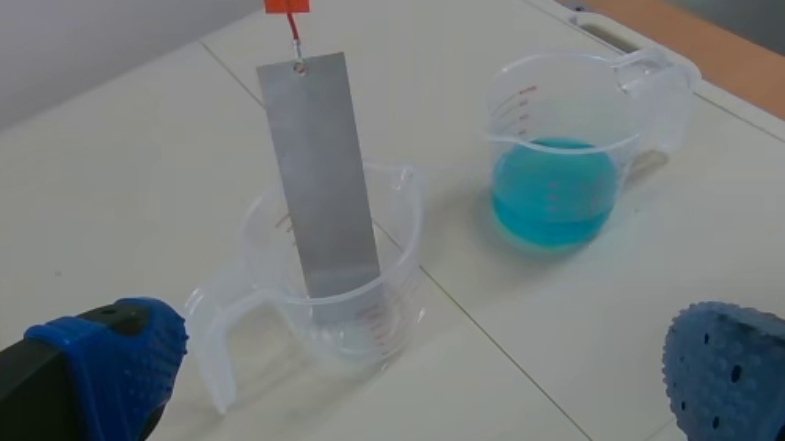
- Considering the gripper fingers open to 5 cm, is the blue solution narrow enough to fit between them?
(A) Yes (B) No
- B
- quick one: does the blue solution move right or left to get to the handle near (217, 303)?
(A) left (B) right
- A
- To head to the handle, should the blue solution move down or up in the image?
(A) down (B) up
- A
